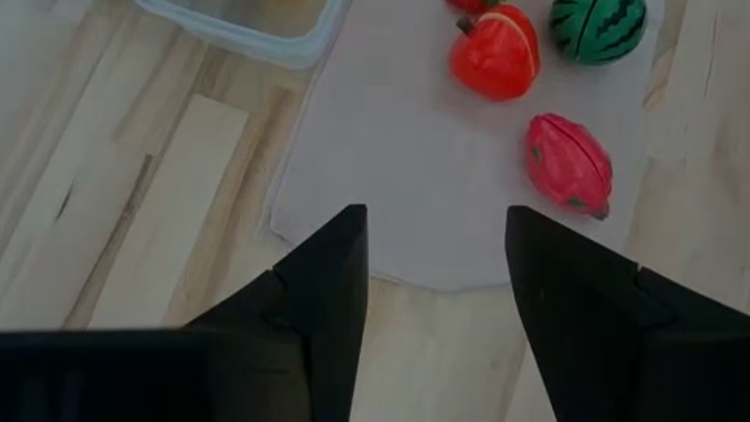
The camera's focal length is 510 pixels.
On the horizontal axis of the image, the red fruit seen at [498, 53] is positioned relative to the gripper on the right.
the on-screen vertical direction for getting the pink dragon fruit seen at [570, 162] to the red fruit seen at [498, 53] is up
As viewed by the camera, the pink dragon fruit seen at [570, 162] sits, relative to the gripper fingers, on the right.
Centring the watermelon horizontally in the photo means moving it to the left.
